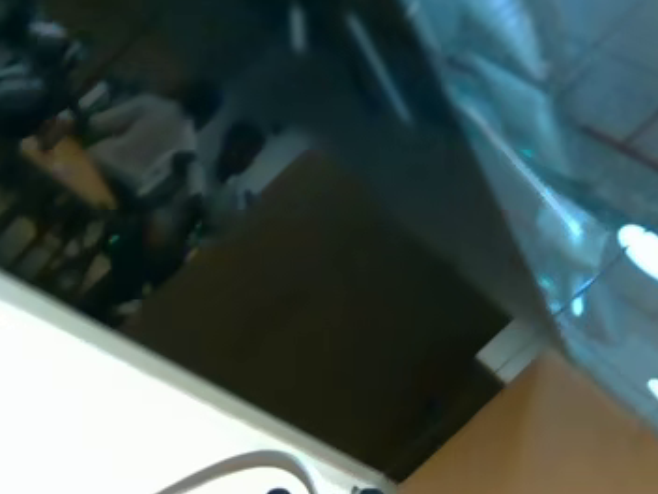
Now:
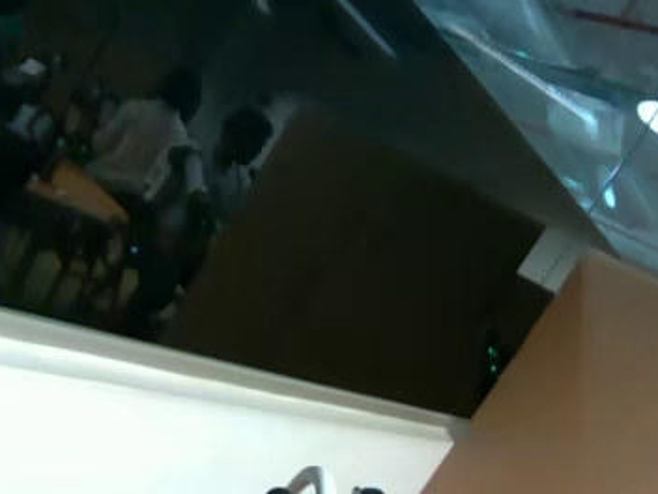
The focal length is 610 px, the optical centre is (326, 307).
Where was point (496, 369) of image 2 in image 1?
[435, 442]
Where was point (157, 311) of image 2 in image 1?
[119, 304]
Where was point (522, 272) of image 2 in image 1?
[480, 357]
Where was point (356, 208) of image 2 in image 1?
[337, 254]
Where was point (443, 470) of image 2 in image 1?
out of view
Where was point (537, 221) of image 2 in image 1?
[506, 312]
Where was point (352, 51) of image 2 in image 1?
[370, 107]
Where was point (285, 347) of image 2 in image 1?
[235, 370]
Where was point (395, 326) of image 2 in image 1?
[347, 376]
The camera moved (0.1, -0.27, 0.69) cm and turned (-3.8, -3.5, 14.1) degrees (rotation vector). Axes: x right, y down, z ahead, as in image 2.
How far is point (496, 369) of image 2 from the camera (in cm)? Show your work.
Same point in image 1: (435, 442)
Lens distortion: small
Without the rotation = (435, 442) rotated by (3.8, 3.5, -14.1) degrees = (497, 367)
Shift in y = 367 - 369 = -2 px, too small to triangulate
Depth by eye ~ 109.0 cm
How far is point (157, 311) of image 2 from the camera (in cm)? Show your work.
Same point in image 1: (119, 304)
Lens distortion: small
Without the rotation = (119, 304) rotated by (3.8, 3.5, -14.1) degrees = (160, 309)
Shift in x = 160 - 157 = 3 px, too small to triangulate
Depth by eye ~ 62.9 cm
